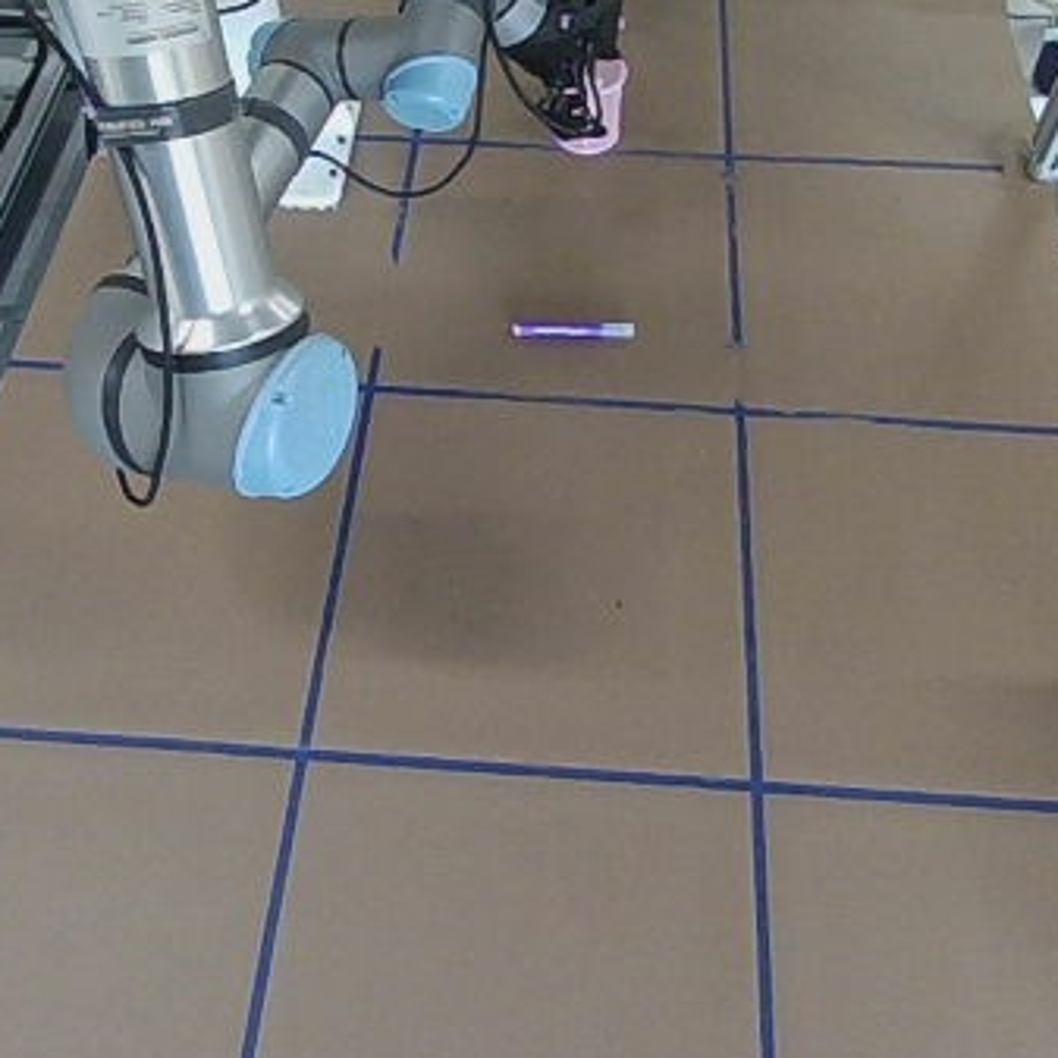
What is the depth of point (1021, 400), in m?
1.248
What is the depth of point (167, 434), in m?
0.797
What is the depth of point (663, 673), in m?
1.065
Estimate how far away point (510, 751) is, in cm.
102.2
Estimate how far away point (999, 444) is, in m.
1.218
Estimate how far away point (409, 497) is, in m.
1.176
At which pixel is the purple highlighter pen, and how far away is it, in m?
(529, 328), 1.290 m
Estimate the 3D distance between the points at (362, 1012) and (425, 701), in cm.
25.7
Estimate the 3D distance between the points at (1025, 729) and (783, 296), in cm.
53.5
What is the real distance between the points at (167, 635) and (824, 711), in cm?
61.0
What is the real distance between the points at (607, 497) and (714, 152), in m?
0.536
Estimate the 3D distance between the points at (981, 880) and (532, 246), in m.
0.809
